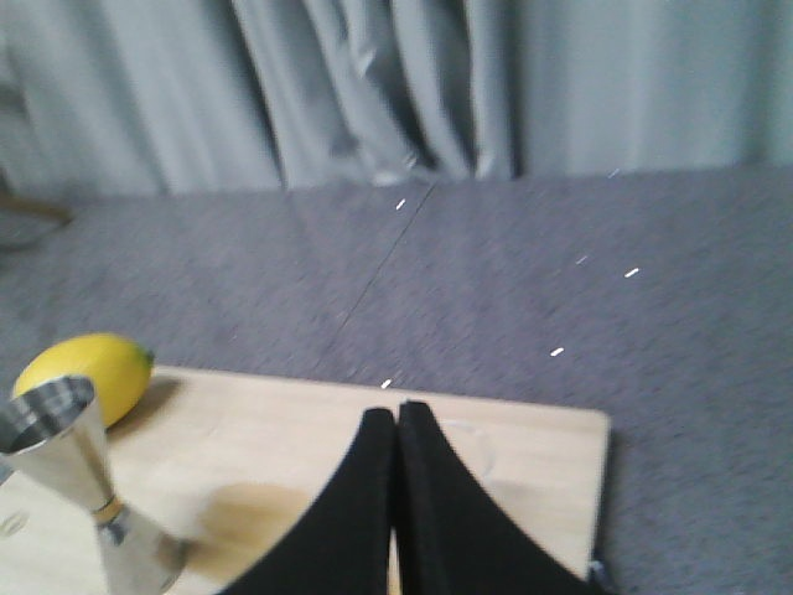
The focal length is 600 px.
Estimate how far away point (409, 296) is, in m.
0.517
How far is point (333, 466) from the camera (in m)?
0.357
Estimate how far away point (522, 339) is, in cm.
44.0
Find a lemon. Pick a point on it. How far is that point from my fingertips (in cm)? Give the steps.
Where the fingertips would meet: at (404, 449), depth ≈ 11.7 cm
Lemon: at (108, 358), depth ≈ 40.3 cm
Forward = object depth - fingertip depth = 40.3 - 11.7 = 28.6 cm
Right of the fingertips ≈ -19.4 cm
Down from the fingertips ≈ 1.7 cm
Distance = √(forward² + right² + down²) = √(28.6² + (-19.4)² + 1.7²) = 34.6 cm
